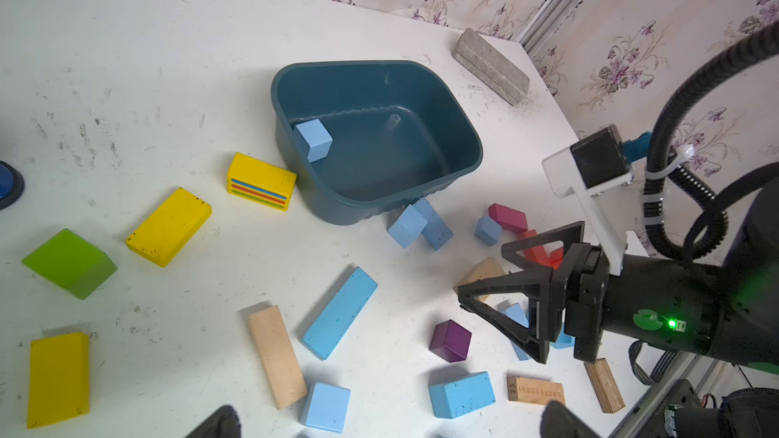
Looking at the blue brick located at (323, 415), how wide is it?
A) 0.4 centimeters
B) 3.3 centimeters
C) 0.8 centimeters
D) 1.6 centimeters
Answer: B
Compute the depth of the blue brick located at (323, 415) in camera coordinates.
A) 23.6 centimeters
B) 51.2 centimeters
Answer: A
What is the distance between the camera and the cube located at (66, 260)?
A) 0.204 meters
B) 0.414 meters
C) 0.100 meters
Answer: A
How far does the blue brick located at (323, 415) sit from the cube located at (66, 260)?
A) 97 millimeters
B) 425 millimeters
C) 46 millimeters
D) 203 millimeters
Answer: D
